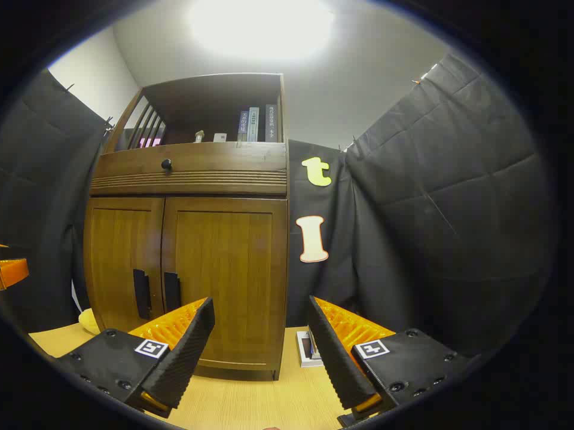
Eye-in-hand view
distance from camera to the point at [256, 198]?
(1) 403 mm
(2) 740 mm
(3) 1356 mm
1

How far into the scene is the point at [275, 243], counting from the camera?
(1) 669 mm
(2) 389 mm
2

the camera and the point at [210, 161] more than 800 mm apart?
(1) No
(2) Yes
1

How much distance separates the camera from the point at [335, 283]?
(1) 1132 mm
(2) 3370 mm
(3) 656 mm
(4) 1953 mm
1

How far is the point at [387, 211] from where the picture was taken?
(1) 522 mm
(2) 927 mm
2

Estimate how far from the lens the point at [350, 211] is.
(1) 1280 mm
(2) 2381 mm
1

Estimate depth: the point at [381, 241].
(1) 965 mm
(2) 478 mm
1

